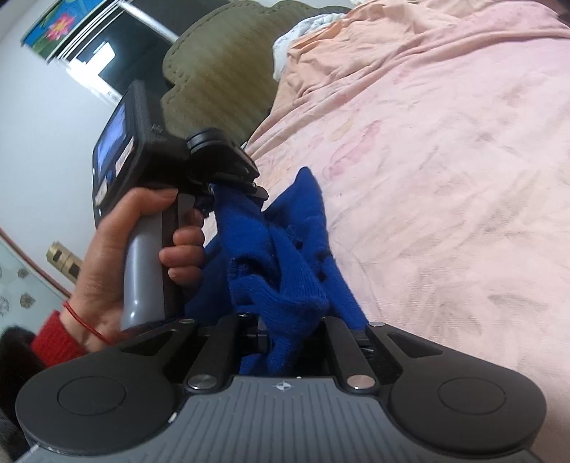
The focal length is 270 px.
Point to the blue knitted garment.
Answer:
(285, 258)

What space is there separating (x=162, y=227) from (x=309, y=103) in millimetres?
394

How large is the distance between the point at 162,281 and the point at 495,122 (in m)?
0.245

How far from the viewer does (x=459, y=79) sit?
17.7cm

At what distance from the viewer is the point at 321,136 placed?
357 millimetres

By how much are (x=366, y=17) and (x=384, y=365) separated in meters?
0.672

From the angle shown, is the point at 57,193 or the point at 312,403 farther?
the point at 57,193

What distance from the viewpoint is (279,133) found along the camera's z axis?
51.0cm

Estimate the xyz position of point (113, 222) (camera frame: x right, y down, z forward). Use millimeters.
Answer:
(-120, -8, 163)

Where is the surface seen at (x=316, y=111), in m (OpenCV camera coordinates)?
(0.053, -0.200, 0.418)

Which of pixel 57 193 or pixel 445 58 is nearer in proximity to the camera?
pixel 445 58

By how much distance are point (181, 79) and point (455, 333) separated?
1.641 metres

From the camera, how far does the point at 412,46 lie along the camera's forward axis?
274 millimetres

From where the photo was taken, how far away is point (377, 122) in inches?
9.74

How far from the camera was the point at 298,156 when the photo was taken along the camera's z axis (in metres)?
0.375

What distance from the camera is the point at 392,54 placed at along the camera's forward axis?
299mm

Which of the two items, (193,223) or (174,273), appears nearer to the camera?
(174,273)

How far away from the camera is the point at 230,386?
5.4 cm
